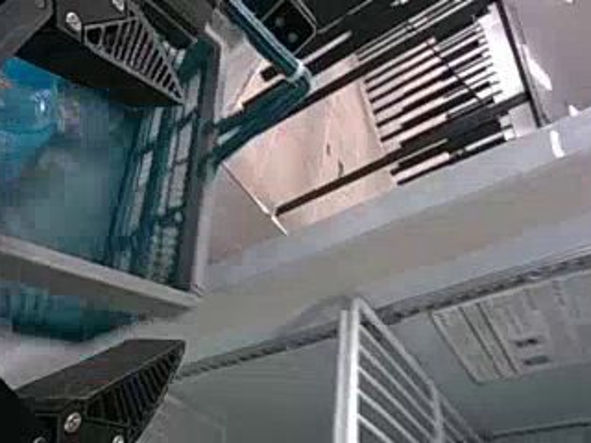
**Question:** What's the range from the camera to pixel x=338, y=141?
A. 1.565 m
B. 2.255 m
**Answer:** B

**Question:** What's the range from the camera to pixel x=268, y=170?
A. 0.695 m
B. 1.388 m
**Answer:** B

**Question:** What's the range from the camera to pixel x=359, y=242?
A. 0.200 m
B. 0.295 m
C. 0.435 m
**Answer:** B

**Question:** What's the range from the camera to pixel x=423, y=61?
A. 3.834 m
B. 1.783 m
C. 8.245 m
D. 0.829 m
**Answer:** A

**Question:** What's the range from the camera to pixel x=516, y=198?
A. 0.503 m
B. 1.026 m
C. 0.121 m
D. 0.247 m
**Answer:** D

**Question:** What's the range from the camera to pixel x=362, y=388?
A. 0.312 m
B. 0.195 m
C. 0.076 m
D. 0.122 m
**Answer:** A

